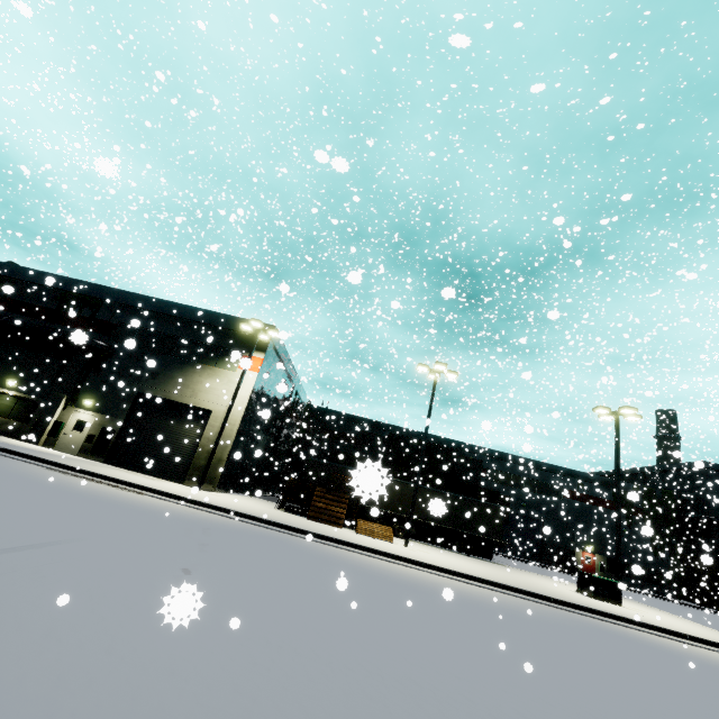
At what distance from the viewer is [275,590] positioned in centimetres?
662

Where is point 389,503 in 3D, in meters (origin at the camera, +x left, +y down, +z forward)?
(-2.23, 10.79, 26.88)

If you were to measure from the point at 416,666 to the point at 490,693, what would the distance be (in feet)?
3.18

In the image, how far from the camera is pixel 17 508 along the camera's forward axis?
24.8 ft

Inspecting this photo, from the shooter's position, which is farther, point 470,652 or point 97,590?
point 470,652

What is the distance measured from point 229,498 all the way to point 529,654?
53.7ft

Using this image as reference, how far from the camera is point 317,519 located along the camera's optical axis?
18969 mm

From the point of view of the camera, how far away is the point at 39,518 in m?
7.26

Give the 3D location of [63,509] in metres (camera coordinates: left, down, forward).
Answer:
(7.01, 3.55, 8.51)

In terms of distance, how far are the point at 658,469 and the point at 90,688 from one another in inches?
2542

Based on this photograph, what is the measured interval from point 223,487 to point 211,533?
1308cm

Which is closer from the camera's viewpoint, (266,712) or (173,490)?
(266,712)

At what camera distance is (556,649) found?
25.0 ft

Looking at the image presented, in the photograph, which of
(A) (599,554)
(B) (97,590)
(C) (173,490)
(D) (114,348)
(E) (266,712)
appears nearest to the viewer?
(E) (266,712)

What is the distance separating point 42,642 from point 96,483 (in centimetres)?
1309

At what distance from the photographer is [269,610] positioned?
5555 mm

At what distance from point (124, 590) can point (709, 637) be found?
20863mm

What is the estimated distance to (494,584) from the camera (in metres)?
13.8

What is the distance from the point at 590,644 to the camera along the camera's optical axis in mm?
8961

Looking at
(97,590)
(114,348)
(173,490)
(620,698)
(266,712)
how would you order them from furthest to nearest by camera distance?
(114,348) > (173,490) > (620,698) > (97,590) > (266,712)

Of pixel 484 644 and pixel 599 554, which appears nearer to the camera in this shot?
pixel 484 644

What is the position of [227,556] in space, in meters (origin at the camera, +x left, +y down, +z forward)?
(2.99, 4.46, 8.14)

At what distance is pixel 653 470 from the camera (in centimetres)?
5012
